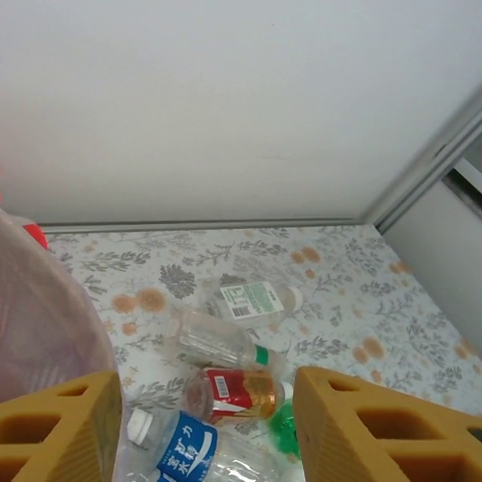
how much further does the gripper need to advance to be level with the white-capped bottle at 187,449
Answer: 18.7 cm.
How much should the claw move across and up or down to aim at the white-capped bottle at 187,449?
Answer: Left by 1.6 cm and down by 27.2 cm.
